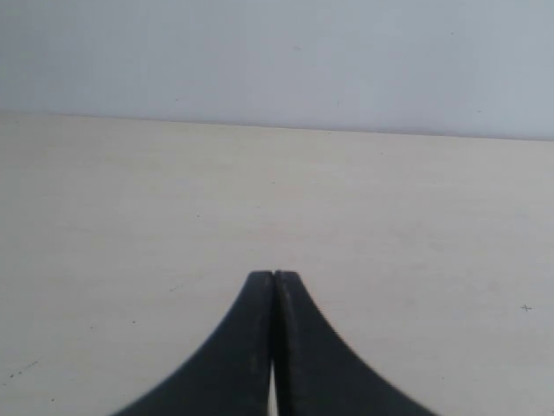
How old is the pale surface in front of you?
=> I can't tell how old it is from a photo.
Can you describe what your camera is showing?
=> My dark gripper points out over a bare, pale surface with a few small dark marks, and a plain bluish-grey area lies beyond it.
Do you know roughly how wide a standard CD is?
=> A standard CD is about 12 centimetres across.
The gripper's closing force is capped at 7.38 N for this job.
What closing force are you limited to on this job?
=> 7.38 N
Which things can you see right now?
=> I can see a pale flat surface with a few small dark marks, a plain light wall-like area behind it, and the dark jaws of my gripper.
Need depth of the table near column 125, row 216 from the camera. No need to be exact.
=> I'd estimate 0.45 m.
